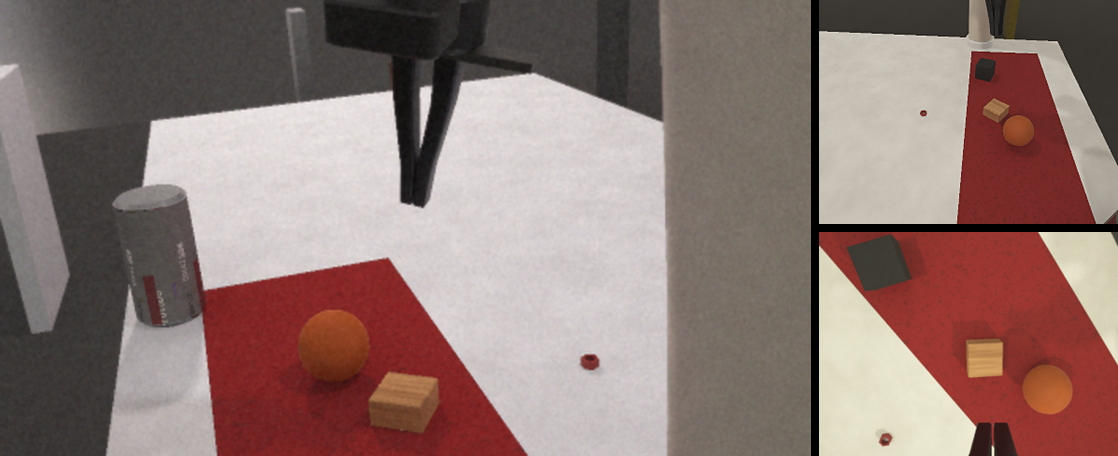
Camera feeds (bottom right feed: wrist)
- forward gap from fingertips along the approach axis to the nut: 6.1 inches
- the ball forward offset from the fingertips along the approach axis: 5.3 inches
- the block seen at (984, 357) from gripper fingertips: 5.9 inches
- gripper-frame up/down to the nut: down 3.9 inches
